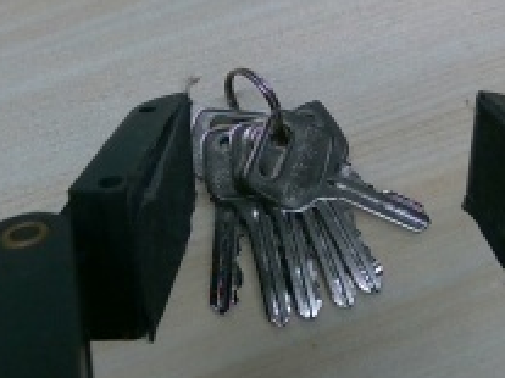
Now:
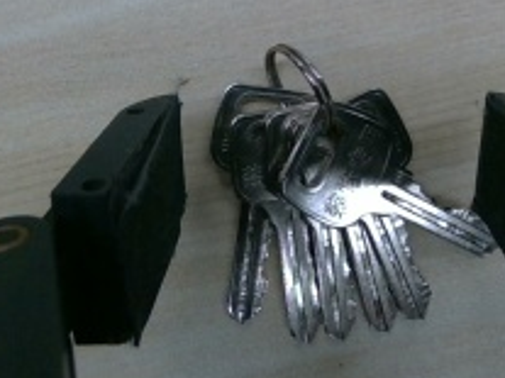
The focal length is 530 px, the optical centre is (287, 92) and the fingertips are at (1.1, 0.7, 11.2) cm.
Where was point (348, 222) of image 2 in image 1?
[303, 208]
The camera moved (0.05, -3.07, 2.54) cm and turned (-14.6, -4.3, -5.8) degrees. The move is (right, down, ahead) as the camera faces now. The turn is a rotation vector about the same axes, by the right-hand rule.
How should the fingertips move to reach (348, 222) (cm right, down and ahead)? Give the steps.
Same point in image 1: (303, 208)
Lens distortion: small
Without the rotation = (303, 208) rotated by (14.6, 4.3, 5.8) degrees = (337, 75)
Disparity in y = 75 - 222 = -147 px
Pixels from centre = 75 - 92 = -17 px
Depth = (focal length * move down - pixels from centre * move ahead) / disparity = (530 * (-3.07) - (-17) * 2.54) / (-147) = (-1627.1 - (-43.18)) / (-147) = -1583.92 / (-147) = 10.8 cm
Right of the camera = (x - centre x) * depth / focal length = (348 - 287) * 10.8 / 530 = 1.2 cm
Down from the camera = (y - centre y) * depth / focal length = (222 - 92) * 10.8 / 530 = 2.6 cm
From the fingertips = (right, down, depth) - fingertips = (1.2, 2.6, 10.8) - (1.1, 0.7, 11.2) = (0.1, 1.9, -0.4) cm
Is that point where the fingertips would close? maybe
